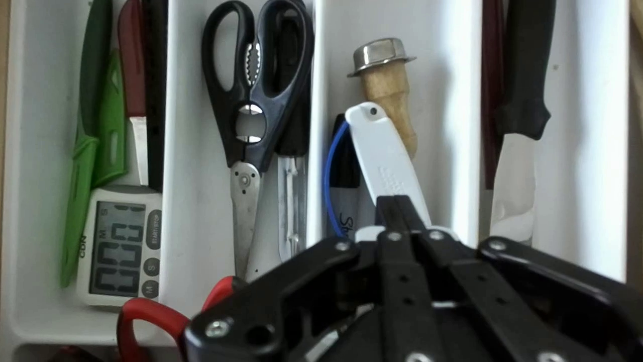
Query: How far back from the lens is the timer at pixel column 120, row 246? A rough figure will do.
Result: 25 cm.
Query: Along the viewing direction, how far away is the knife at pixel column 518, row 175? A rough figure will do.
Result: 24 cm.
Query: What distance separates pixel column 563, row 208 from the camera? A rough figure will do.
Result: 26 cm.
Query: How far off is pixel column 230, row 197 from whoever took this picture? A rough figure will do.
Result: 26 cm.
